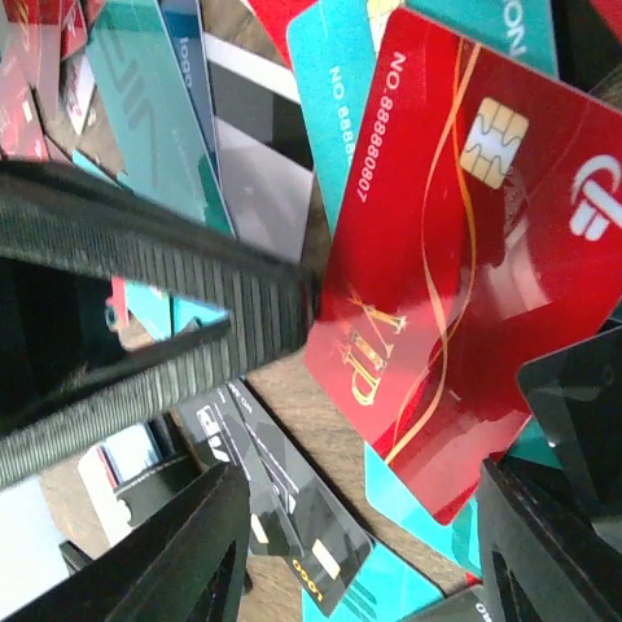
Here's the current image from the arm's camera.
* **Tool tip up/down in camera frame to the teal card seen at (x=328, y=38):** up
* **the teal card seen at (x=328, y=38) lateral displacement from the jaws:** 7 millimeters left
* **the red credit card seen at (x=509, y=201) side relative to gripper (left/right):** right
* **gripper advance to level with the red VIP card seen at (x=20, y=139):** 197 millimeters
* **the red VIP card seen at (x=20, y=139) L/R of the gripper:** left
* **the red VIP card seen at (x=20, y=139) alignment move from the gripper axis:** 178 millimeters left, 42 millimeters up
